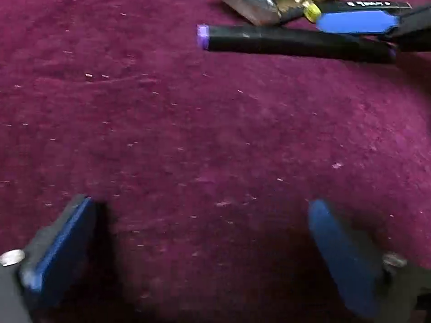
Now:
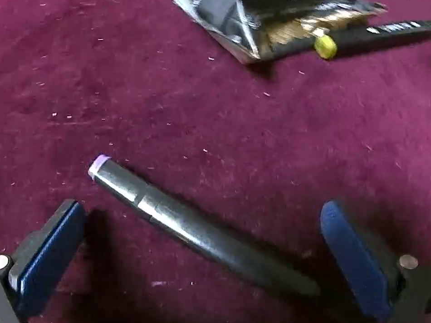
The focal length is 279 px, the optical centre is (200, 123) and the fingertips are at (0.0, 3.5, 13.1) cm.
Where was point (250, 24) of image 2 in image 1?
out of view
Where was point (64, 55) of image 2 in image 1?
[88, 28]
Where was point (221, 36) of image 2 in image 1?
[245, 1]
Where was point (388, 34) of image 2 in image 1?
[363, 6]
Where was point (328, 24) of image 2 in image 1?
out of view
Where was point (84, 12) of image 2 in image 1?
out of view
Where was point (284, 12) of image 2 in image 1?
out of view
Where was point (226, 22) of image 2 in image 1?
out of view
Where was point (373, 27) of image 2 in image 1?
[352, 2]
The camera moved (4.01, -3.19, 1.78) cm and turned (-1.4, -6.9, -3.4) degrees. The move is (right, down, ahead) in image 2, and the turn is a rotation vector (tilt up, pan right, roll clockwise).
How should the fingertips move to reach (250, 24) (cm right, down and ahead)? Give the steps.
Same point in image 1: out of view, so can't triangulate
Depth ≈ 13.6 cm
Right of the camera ≈ 2.5 cm
Down from the camera ≈ -5.1 cm
Offset = (right, down, depth) − fingertips = (2.5, -5.1, 13.6) − (0.0, 3.5, 13.1) = (2.5, -8.6, 0.5) cm
Between the fingers? no
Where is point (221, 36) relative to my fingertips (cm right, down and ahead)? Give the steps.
Same point in image 1: (245, 1)
Lens distortion: large, but it has little effect on this depth
Corrected for the turn = (245, 1) rotated by (1.4, 6.9, 3.4) degrees = (289, -7)
Disparity in x = 289 − 221 = 68 px
Pixels from centre = 289 − 200 = 89 px
Depth = (focal length × move right − pixels from centre × move ahead) ÷ disparity = (279 × 4.01 − 89 × 1.78) ÷ 68 = (1118.79 − 158.42) ÷ 68 = 960.37 ÷ 68 = 14.1 cm
Right of the camera ≈ 1.1 cm
Down from the camera ≈ -4.6 cm
Offset = (right, down, depth) − fingertips = (1.1, -4.6, 14.1) − (0.0, 3.5, 13.1) = (1.1, -8.1, 1.0) cm
Between the fingers? no
